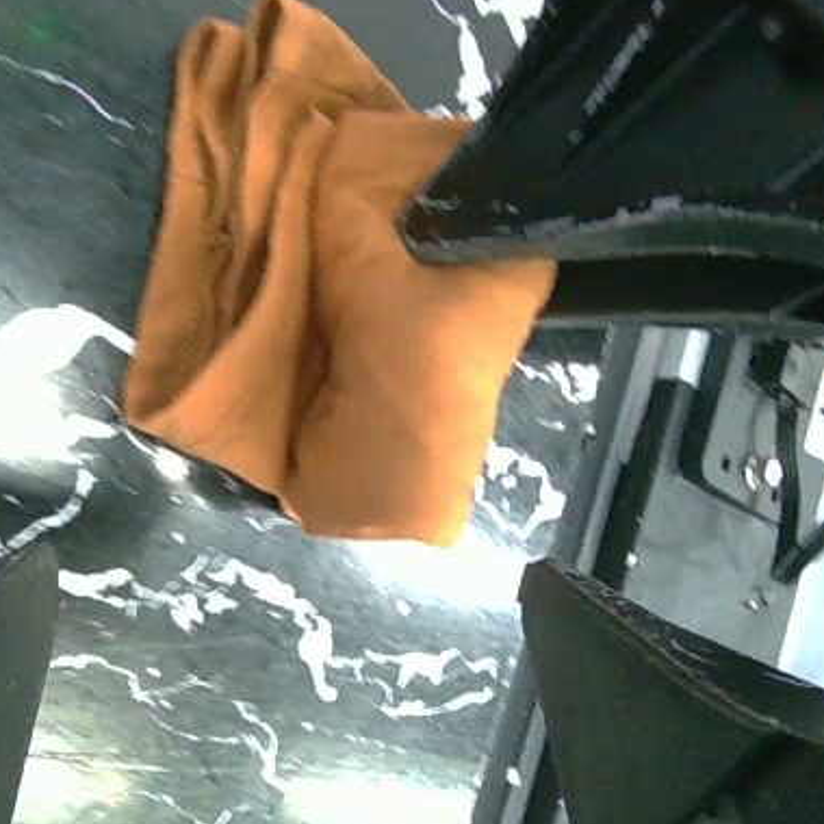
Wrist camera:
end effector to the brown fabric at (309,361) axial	5.9 cm
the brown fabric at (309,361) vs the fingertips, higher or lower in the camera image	higher
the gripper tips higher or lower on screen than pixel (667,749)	higher
